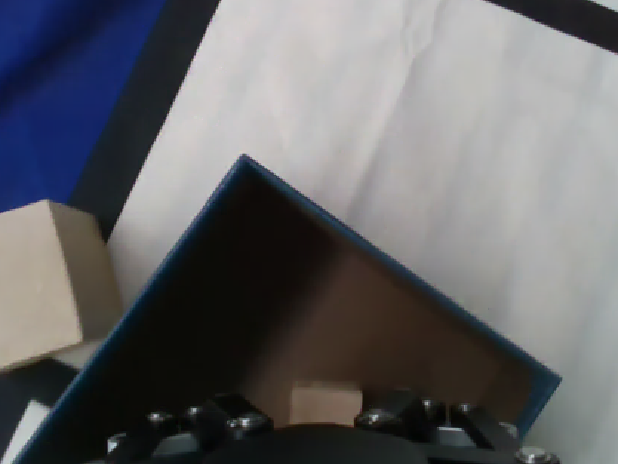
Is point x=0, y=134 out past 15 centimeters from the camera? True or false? true
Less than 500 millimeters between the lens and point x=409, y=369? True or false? true
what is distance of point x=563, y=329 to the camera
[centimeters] 32 centimeters
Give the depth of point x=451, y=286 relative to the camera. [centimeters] 32 centimeters
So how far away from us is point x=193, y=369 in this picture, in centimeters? 27 centimeters
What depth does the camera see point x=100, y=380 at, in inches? 11 inches
